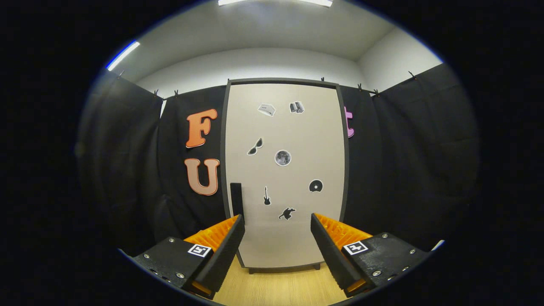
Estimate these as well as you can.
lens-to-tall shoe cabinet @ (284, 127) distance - 14 in
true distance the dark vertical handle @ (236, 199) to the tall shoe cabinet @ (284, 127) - 10 in
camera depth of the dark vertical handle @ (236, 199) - 13 in
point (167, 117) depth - 34 in
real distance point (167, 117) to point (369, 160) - 66 in
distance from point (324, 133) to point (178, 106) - 45 in
